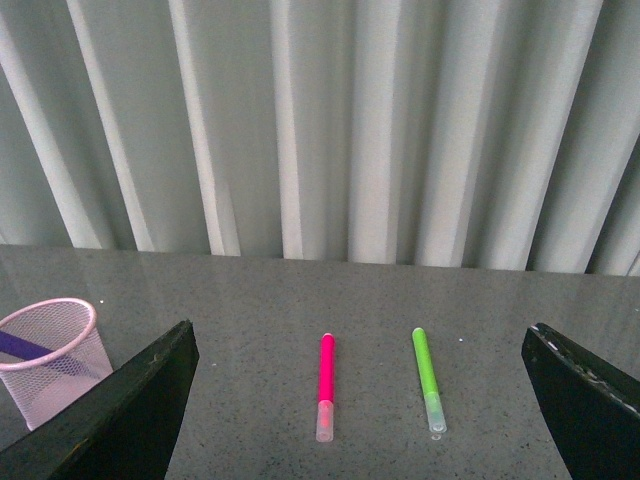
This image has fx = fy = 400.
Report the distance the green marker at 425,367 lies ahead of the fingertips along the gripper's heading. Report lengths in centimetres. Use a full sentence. To be level with the green marker at 425,367, the gripper must still advance 23.1 centimetres.
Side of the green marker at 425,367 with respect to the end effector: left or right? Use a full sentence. To reach the green marker at 425,367, the hand has to go right.
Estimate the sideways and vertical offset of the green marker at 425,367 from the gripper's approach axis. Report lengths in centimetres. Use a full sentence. The sideways and vertical offset from the gripper's axis to the green marker at 425,367 is 10.5 centimetres right and 26.1 centimetres down.
